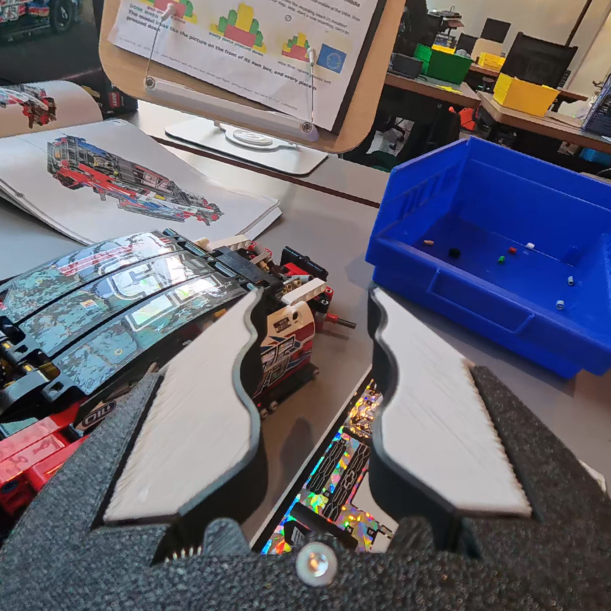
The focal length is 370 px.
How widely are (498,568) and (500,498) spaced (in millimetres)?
12

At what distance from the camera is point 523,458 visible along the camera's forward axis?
0.223 feet

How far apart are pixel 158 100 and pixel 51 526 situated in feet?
1.71

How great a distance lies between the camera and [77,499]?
0.06 meters

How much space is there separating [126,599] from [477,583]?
4.6cm

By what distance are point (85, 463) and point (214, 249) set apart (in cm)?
19.1

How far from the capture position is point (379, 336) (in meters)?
0.11

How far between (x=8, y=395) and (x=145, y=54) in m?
0.47

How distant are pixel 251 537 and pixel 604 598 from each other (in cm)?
14.6

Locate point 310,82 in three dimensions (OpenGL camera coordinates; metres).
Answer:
(0.009, 0.267, -0.466)

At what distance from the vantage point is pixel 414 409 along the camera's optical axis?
3.14 inches

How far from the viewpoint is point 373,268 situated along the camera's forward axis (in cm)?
37.3

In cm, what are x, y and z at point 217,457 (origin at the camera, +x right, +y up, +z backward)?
(-1.7, -3.0, -7.0)

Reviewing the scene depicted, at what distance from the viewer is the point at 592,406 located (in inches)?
10.61

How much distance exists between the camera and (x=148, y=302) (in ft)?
0.55

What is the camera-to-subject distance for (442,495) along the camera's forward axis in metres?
0.06

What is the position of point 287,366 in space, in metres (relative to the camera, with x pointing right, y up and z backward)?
(-0.010, -0.039, -0.224)

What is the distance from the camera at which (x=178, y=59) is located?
465mm
